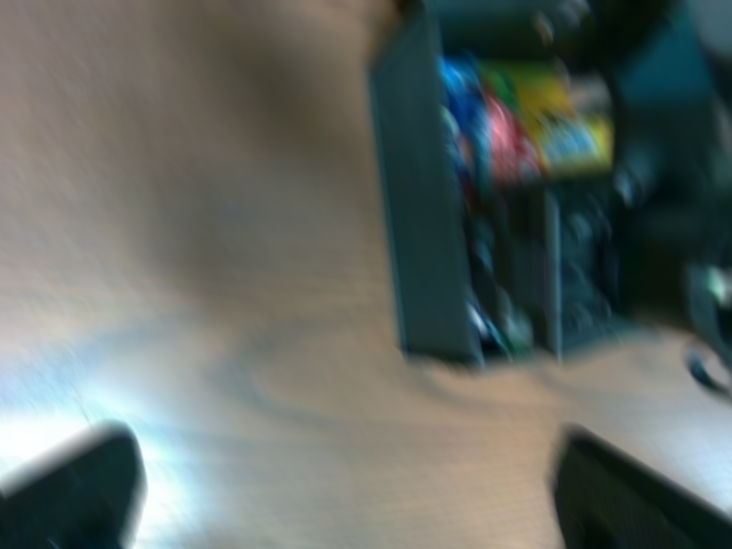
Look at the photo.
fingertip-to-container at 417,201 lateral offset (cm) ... 4.0 right
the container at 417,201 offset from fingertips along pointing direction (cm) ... 19.5
